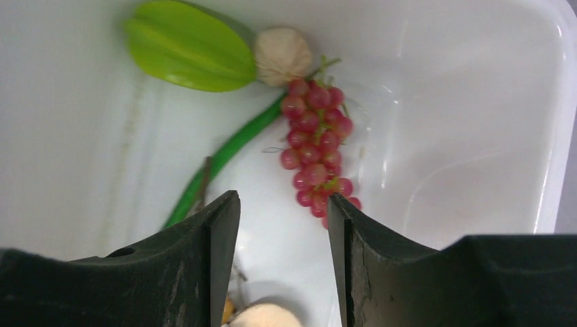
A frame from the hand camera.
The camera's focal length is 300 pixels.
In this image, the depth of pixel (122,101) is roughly 238 mm.
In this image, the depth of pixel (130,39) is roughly 210 mm.
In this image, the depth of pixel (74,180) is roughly 217 mm.
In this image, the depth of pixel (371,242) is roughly 80 mm.
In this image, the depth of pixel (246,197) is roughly 269 mm.
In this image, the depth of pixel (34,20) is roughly 145 mm.
